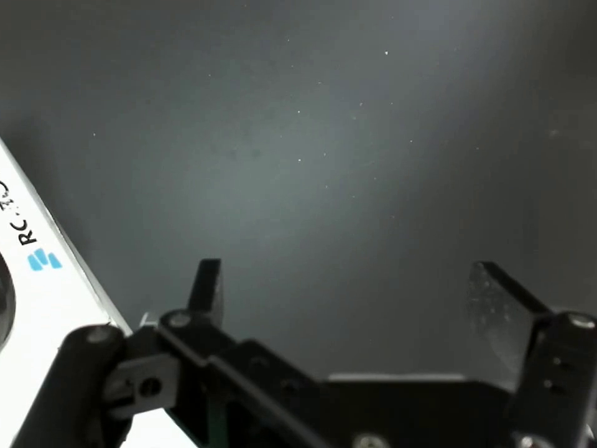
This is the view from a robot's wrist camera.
Need depth of the table located at x=266, y=155 from the camera. Roughly is fine. 555 mm
Is point x=66, y=229 more in the foreground than point x=488, y=54? no
Report the depth value at point x=12, y=262. Roughly is fine. 618 mm
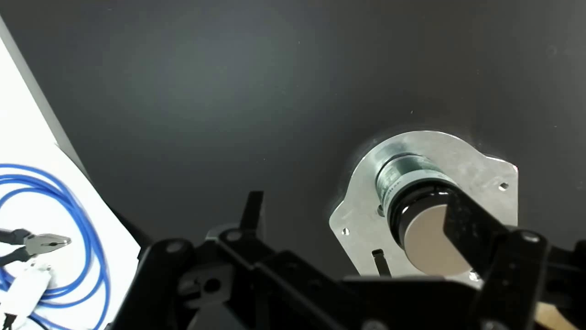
Need depth of point x=275, y=194 from the camera. Roughly is fine. 375 mm
Is point x=505, y=183 more in the foreground than point x=197, y=208? yes
Report the depth value at the black table located at x=219, y=92. Roughly is fine. 349 mm
